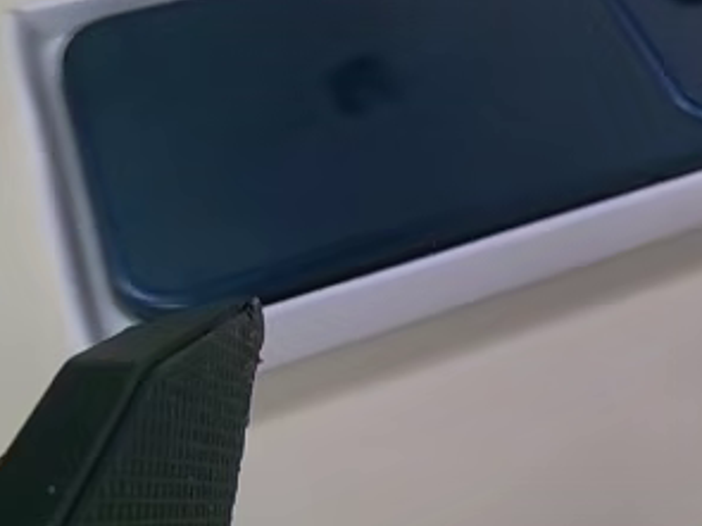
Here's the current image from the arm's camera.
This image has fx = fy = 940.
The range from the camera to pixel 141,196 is 7.5in.
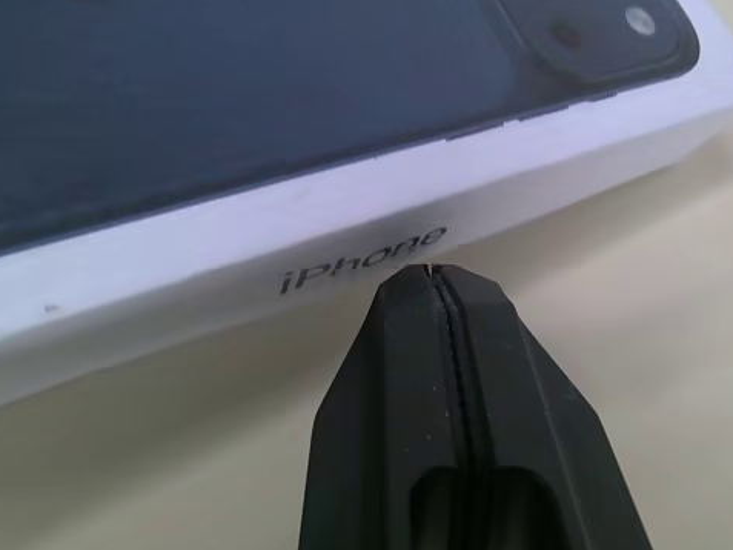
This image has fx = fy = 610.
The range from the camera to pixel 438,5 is 3.8in.
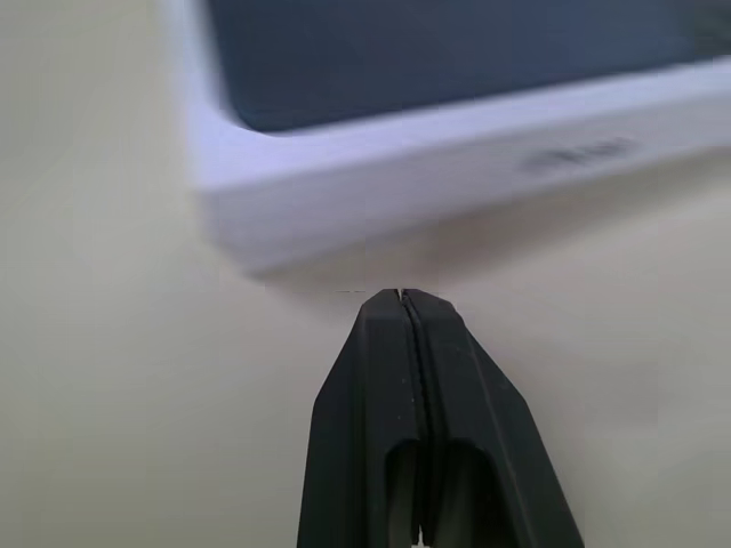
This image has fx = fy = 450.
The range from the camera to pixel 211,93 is 3.6in.
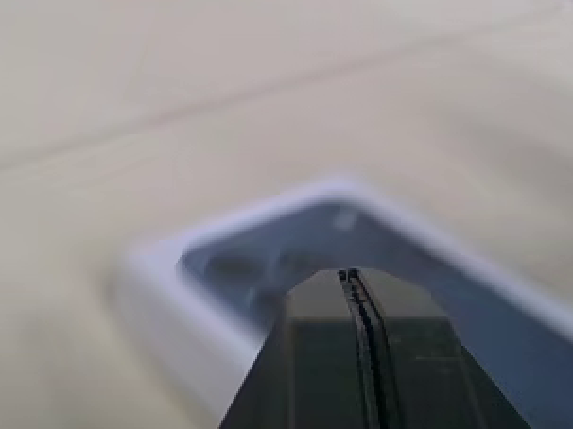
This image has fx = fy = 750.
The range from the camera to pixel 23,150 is 9.7in.
